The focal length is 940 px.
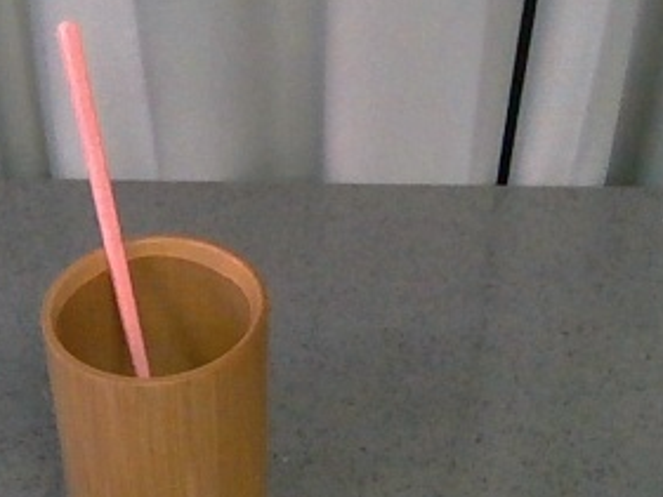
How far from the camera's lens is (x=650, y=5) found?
623mm

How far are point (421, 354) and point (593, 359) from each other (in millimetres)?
90

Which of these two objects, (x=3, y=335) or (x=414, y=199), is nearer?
(x=3, y=335)

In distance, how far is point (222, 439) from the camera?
0.331 metres

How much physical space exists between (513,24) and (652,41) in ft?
0.352

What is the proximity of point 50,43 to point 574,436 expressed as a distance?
39.1 cm

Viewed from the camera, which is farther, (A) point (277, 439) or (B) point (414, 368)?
(B) point (414, 368)

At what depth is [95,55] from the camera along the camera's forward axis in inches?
22.93

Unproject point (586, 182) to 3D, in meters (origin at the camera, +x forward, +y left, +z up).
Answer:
(0.667, -0.174, 0.047)

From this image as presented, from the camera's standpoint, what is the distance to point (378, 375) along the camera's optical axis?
499 millimetres

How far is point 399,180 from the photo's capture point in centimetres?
65.6

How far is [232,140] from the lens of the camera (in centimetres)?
64.3

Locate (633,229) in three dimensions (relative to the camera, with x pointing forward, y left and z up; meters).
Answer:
(0.620, -0.190, 0.013)

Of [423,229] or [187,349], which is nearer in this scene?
[187,349]

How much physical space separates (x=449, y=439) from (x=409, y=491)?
0.126 feet

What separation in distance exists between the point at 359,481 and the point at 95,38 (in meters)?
0.316

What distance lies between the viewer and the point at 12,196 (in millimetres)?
617

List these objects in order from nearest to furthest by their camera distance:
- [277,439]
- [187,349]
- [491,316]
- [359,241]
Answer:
[187,349], [277,439], [491,316], [359,241]

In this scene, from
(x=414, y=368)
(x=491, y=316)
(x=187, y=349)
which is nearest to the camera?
(x=187, y=349)

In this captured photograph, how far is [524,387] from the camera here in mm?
497

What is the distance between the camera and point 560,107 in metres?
0.625

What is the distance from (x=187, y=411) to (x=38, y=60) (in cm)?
38.4

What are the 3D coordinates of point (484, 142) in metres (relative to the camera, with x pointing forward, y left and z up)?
(0.644, -0.102, 0.073)
